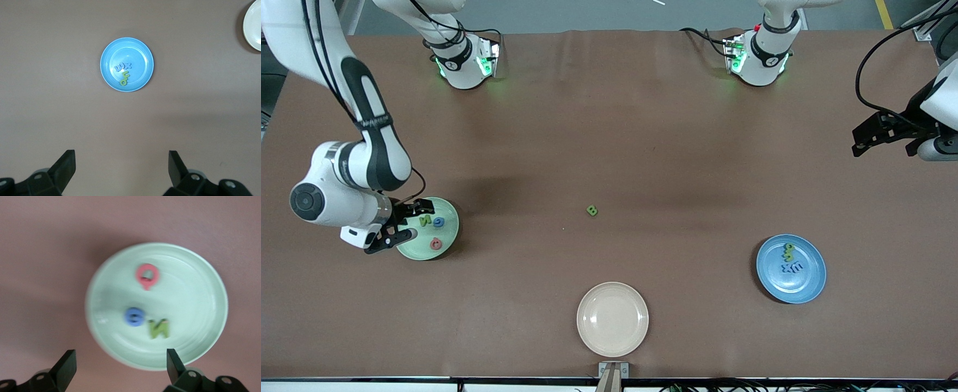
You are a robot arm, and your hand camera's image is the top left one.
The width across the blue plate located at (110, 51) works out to 20.0 cm.
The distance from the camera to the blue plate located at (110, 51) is 59.2 cm.
